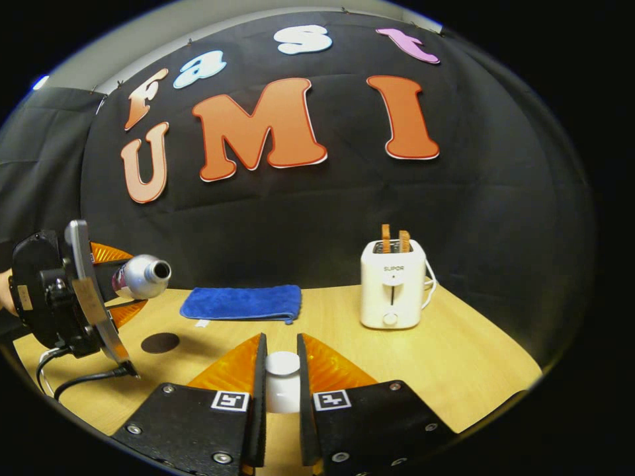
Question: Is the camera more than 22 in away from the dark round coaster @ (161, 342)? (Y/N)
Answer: N

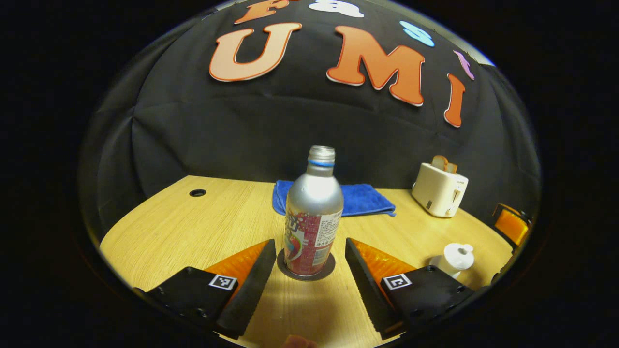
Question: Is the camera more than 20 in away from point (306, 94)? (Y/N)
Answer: N

